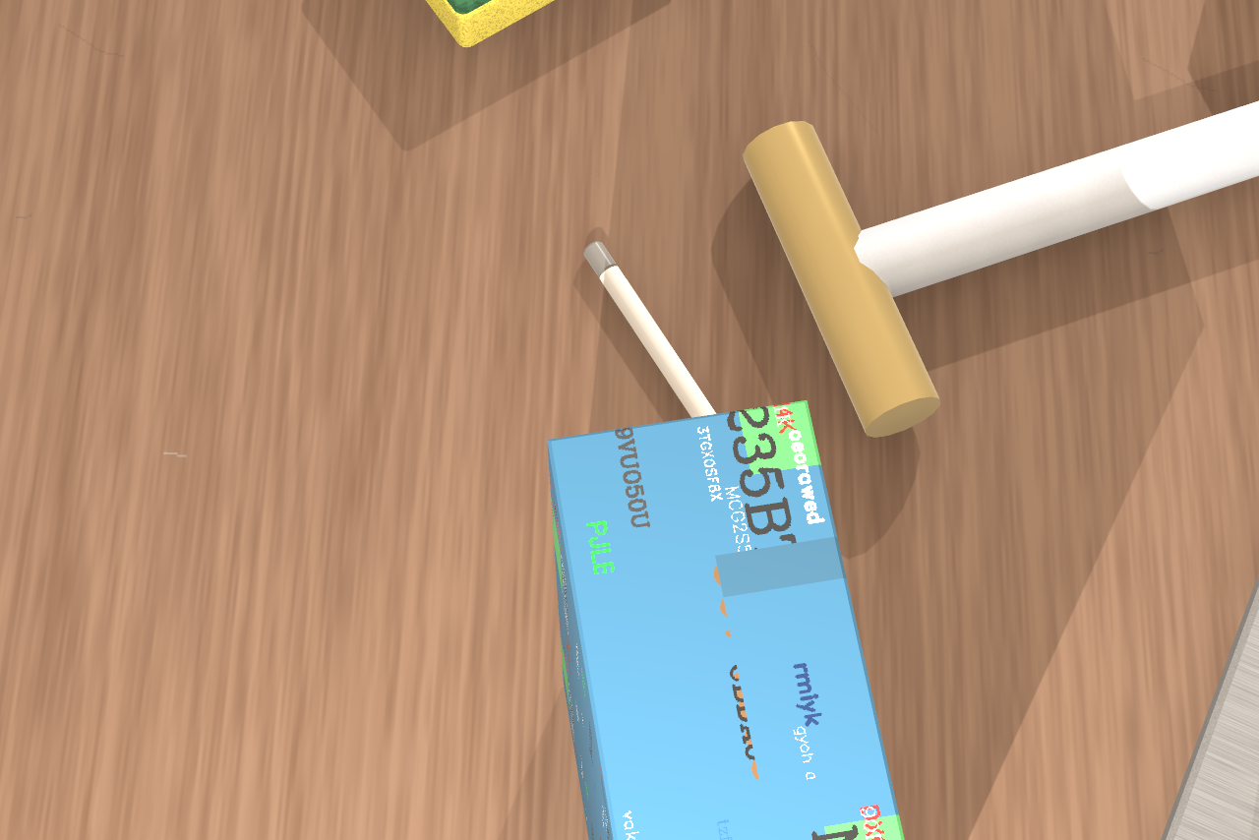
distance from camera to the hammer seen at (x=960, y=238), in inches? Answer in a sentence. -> In camera coordinates, the hammer seen at (x=960, y=238) has a depth of 26.3 inches.
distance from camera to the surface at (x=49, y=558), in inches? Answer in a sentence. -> In camera coordinates, the surface at (x=49, y=558) has a depth of 25.4 inches.
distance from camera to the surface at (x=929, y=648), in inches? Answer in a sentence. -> In camera coordinates, the surface at (x=929, y=648) has a depth of 25.1 inches.
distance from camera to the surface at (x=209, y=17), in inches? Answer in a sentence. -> In camera coordinates, the surface at (x=209, y=17) has a depth of 28.6 inches.
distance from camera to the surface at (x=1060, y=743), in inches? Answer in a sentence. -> In camera coordinates, the surface at (x=1060, y=743) has a depth of 24.6 inches.
